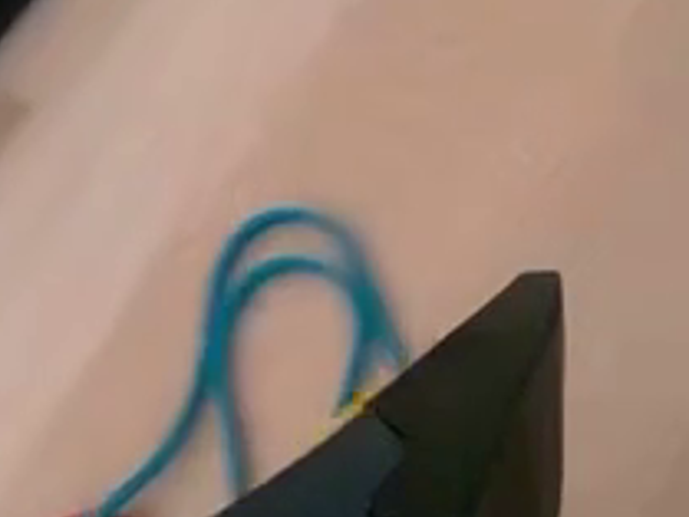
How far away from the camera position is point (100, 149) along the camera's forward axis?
21.5 centimetres

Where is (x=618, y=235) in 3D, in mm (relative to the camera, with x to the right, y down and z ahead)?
(44, -3, 167)

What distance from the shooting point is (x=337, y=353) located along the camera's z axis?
0.182m

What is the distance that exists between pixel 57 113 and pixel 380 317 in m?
0.083

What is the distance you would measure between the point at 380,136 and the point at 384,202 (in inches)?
0.49

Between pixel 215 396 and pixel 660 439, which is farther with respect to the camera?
pixel 215 396

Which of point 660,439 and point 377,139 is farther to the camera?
point 377,139

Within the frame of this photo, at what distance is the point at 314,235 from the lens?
19.0 centimetres

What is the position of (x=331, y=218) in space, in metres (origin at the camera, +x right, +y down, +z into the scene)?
(-0.002, -0.007, 0.190)

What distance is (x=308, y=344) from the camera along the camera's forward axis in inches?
7.28

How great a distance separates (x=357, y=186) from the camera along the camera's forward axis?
18.9 centimetres

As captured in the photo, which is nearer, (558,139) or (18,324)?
(558,139)

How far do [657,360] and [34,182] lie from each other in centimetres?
12.4

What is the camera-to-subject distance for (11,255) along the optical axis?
0.216 m

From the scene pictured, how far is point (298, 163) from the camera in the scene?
196mm

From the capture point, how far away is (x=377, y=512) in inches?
2.47

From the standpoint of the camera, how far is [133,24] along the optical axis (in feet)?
0.723

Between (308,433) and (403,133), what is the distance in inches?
2.07

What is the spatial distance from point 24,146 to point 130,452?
67 mm

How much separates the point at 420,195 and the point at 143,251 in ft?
0.173

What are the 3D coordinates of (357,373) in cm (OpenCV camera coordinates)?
(0.3, 1.8, 18.0)

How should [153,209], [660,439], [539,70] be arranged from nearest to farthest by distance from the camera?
[660,439], [539,70], [153,209]

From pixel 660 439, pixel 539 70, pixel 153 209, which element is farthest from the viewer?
pixel 153 209
